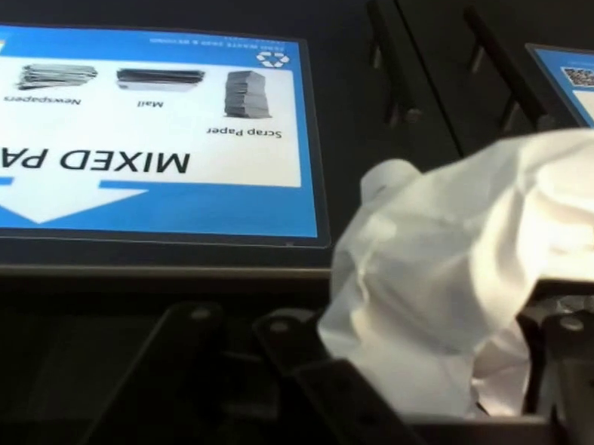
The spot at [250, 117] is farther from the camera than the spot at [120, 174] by 50 mm.
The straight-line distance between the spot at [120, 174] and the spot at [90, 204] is 27 mm.
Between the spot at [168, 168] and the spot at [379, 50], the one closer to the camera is the spot at [168, 168].
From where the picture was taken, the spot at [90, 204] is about 283 mm away.
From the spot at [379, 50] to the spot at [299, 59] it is 60 mm.
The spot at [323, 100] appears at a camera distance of 374 mm.
